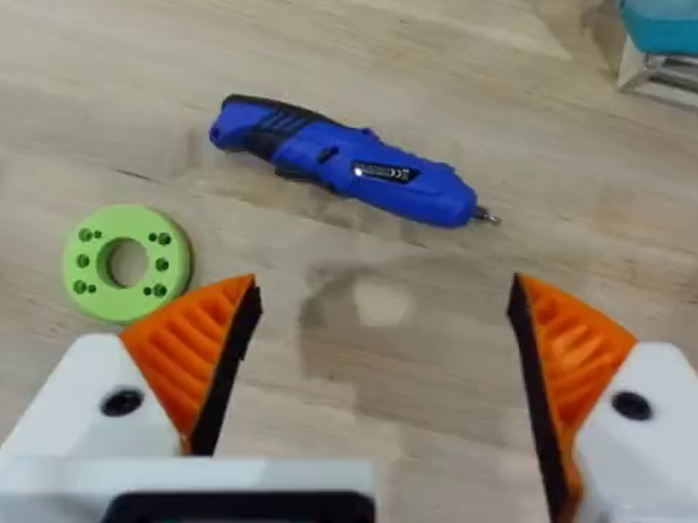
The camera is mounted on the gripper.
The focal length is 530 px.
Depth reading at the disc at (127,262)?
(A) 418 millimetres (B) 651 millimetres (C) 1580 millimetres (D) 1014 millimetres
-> A
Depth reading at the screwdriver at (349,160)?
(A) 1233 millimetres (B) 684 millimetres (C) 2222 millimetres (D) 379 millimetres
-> D
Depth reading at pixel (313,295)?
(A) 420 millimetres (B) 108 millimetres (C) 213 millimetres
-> A
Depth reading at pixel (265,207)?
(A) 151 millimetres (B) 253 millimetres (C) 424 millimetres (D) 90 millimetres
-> C
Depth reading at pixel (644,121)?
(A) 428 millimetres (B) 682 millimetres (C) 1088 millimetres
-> A
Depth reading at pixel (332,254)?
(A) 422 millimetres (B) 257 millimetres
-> A
